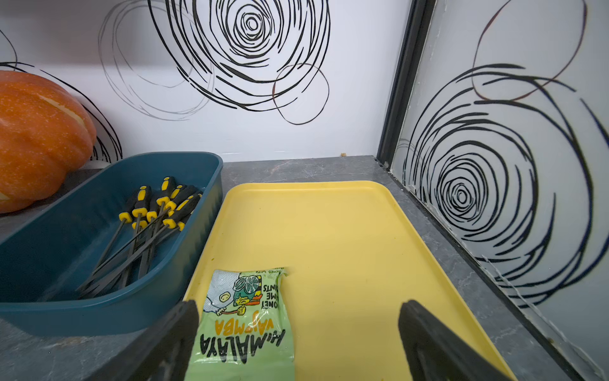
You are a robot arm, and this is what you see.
Prompt: which way to nudge the arm for the dark teal storage box near (49,254), left or right
Response: Left

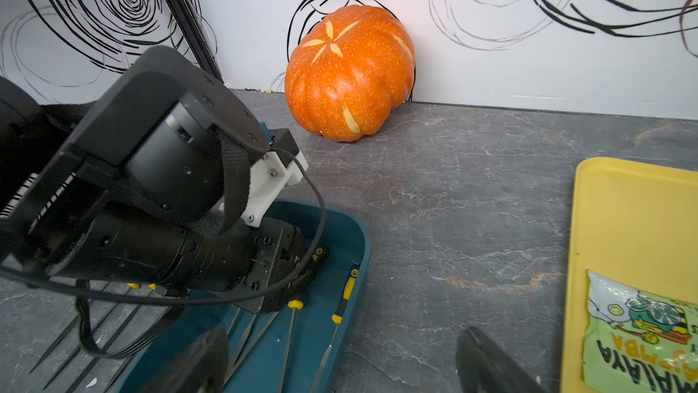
Prompt: which way to nudge the arm for the yellow tray near (655,236), left or right
Response: Right

